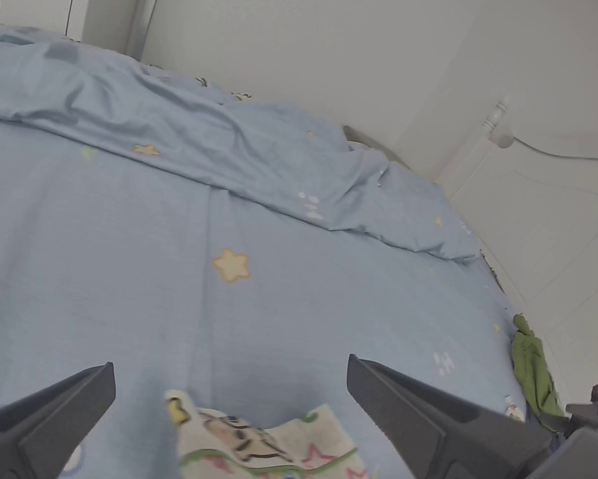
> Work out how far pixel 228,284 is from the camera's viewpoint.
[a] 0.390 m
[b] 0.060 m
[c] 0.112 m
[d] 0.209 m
[d] 0.209 m
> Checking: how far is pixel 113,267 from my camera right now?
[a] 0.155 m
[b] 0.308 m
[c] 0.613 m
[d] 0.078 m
[a] 0.155 m
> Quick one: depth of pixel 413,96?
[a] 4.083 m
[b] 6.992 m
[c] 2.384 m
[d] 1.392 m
[d] 1.392 m
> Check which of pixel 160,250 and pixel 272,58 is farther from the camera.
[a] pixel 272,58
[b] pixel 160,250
[a] pixel 272,58
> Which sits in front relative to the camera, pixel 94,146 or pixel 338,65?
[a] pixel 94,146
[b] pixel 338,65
[a] pixel 94,146
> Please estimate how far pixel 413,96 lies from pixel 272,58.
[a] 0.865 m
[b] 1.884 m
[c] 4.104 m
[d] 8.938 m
[a] 0.865 m
